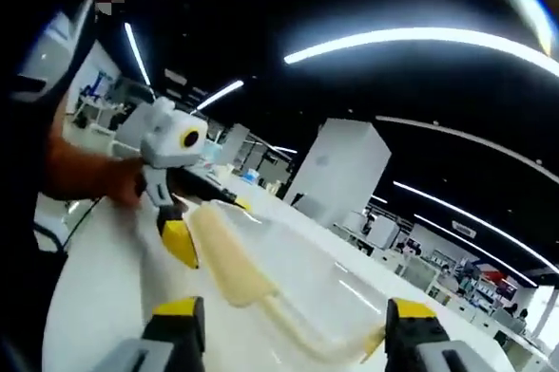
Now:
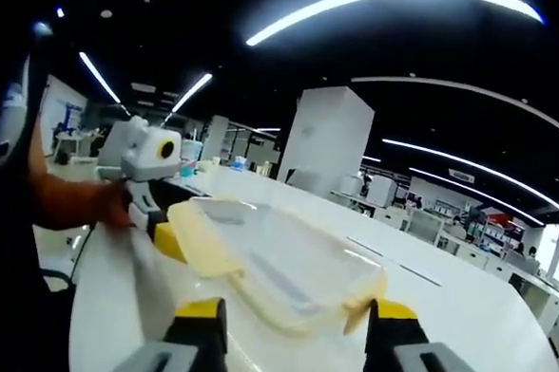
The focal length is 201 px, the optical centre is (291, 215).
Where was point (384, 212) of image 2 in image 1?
[382, 253]
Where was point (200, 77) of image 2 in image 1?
[231, 82]
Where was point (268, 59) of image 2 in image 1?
[300, 80]
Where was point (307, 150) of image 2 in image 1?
[319, 178]
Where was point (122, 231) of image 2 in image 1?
[128, 212]
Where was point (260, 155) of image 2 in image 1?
[271, 172]
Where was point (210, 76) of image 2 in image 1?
[241, 83]
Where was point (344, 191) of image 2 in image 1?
[347, 225]
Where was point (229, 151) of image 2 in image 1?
[242, 162]
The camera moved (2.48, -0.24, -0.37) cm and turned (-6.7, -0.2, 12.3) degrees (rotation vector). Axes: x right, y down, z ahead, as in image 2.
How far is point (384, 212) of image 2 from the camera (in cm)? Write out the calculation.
In image 1: (382, 253)
Lens distortion: too large to triangulate
Depth ≈ 233.4 cm
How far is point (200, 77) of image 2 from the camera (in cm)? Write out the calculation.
In image 1: (231, 82)
Lens distortion: too large to triangulate
Depth ≈ 351.6 cm
